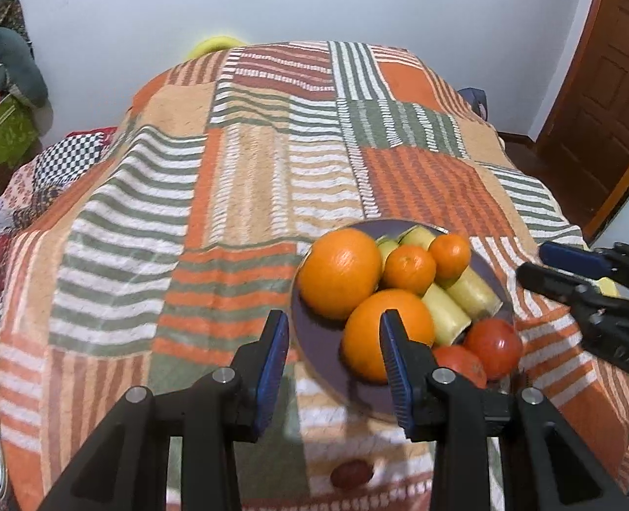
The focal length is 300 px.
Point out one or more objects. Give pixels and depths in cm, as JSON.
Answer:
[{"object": "small dark red fruit", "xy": [351, 472], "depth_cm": 14.9}, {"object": "patchwork cloth", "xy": [248, 180], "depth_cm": 32.6}, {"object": "purple plate", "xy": [319, 352], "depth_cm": 20.9}]

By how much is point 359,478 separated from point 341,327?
0.12m

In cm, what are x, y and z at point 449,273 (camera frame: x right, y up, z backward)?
(10.2, -1.5, -21.2)

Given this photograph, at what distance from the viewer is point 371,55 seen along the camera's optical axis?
55.8 centimetres

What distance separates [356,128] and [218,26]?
98.4 cm

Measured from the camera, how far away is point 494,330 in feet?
0.59

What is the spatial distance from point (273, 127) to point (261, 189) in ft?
0.40

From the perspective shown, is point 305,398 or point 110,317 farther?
point 110,317

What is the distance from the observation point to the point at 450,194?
335 mm

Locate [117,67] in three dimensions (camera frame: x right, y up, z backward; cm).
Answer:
(-86.1, 77.7, -89.2)

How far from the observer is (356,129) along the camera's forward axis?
0.42 metres

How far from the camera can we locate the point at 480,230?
0.30 m

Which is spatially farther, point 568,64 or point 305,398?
point 568,64

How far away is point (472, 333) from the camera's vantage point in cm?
18.9

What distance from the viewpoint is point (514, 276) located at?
0.871ft

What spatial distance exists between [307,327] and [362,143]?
0.954 feet

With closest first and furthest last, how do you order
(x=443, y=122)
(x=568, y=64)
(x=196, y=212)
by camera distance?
(x=196, y=212) → (x=443, y=122) → (x=568, y=64)

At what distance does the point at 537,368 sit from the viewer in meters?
0.20
